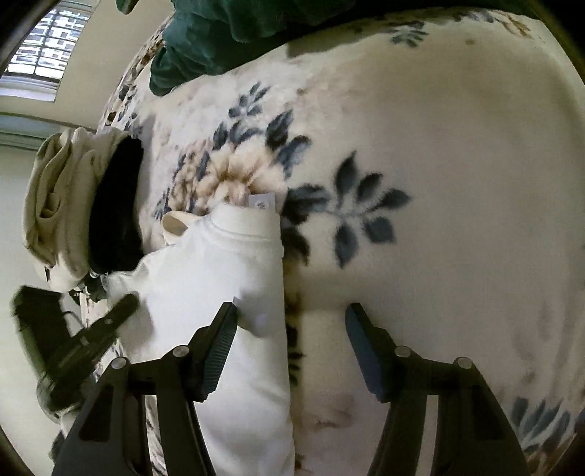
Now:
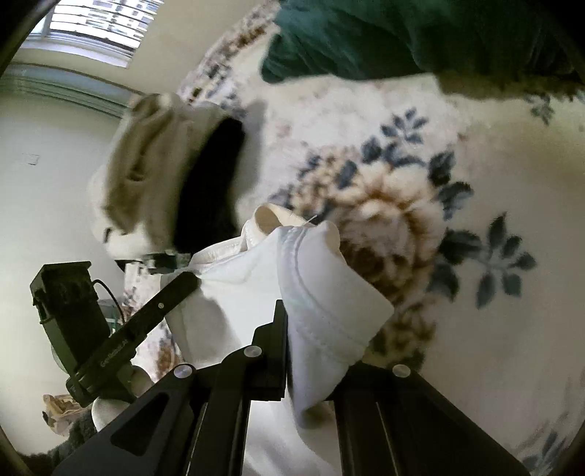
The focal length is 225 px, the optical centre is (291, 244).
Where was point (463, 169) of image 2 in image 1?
[300, 122]
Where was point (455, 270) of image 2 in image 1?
[300, 230]
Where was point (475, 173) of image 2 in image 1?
[313, 121]
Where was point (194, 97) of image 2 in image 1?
[110, 122]
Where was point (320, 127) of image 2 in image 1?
[187, 127]
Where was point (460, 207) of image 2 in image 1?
[298, 161]
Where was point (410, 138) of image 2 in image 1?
[251, 112]
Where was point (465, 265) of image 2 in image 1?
[312, 221]
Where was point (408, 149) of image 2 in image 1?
[248, 123]
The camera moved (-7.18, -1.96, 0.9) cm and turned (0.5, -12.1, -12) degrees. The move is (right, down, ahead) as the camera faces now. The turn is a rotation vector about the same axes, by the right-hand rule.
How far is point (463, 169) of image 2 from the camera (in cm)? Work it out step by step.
Same point in image 1: (300, 122)
Lens distortion: too large to triangulate
Depth: about 11.8 cm
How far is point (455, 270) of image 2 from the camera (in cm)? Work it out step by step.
Same point in image 1: (300, 230)
Lens distortion: too large to triangulate
Depth: about 11.7 cm
